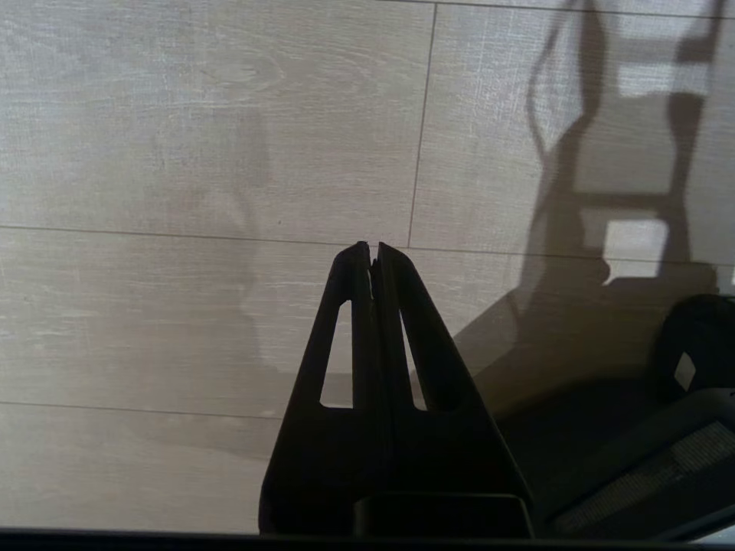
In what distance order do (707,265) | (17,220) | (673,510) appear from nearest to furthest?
1. (673,510)
2. (17,220)
3. (707,265)

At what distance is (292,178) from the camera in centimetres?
42.3

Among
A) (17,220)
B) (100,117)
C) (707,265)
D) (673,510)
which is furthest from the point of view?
(707,265)

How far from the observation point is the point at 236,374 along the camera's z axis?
495 millimetres

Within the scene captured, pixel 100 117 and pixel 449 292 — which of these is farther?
pixel 449 292

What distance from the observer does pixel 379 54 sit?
390 millimetres

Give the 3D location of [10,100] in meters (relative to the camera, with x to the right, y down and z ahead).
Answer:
(-0.294, -0.145, 0.386)

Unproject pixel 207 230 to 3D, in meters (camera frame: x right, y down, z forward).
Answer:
(-0.144, -0.041, 0.437)

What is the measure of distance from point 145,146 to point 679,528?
1.462 feet

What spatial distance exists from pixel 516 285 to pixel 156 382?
0.37m

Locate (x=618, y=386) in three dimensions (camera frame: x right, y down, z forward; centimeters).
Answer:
(25.0, 11.1, 51.6)

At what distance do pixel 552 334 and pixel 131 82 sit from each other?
1.433 ft

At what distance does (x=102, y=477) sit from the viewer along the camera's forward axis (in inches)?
21.38

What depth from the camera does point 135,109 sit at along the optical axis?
15.53 inches

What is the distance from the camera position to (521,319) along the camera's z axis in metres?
0.48

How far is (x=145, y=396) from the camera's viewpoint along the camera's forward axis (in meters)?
0.50

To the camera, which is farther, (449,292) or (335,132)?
(449,292)

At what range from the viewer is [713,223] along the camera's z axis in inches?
18.00

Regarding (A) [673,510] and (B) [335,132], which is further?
(B) [335,132]

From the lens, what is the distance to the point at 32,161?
0.41 metres

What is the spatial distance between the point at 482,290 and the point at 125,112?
0.35 meters

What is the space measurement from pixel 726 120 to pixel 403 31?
27.1cm

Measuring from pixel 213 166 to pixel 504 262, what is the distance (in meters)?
0.27
